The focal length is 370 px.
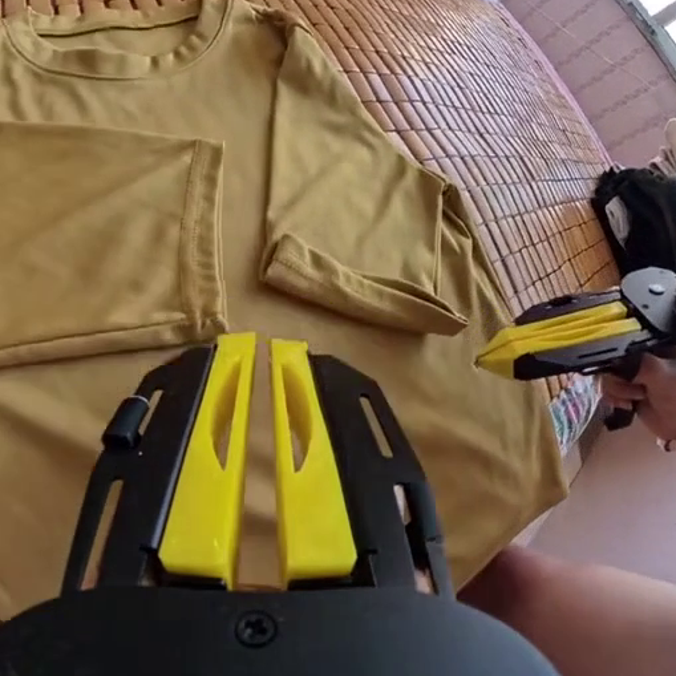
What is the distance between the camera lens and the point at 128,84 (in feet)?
0.733

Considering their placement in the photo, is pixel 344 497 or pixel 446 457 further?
pixel 446 457

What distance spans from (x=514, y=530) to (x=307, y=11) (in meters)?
0.641

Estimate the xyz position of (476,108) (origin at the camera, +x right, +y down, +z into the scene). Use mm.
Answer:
(225, -346, 498)

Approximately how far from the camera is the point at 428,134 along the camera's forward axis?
0.399 meters

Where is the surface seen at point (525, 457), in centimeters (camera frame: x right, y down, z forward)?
(20.1, 12.4, 36.4)

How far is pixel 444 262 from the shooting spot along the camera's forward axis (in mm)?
348

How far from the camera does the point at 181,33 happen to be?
0.261 metres

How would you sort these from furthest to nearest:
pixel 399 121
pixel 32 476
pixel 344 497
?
pixel 399 121, pixel 32 476, pixel 344 497

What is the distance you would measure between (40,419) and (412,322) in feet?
0.872

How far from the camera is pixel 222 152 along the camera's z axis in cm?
25.0

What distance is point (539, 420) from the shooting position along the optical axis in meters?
0.383

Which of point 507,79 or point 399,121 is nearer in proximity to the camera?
point 399,121

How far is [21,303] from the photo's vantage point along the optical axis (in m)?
0.162

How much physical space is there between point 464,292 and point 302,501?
1.033 ft

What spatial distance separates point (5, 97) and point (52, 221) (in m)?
0.128

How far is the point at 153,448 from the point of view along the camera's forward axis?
74 mm

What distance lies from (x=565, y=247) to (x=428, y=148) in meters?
0.292

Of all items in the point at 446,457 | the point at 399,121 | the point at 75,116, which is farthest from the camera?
the point at 399,121

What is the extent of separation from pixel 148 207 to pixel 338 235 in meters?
0.142

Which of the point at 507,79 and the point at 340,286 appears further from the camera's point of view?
the point at 507,79

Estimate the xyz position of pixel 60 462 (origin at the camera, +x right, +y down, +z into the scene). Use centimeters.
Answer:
(-14.8, 7.0, 15.9)

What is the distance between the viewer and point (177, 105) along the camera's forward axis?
0.799 ft
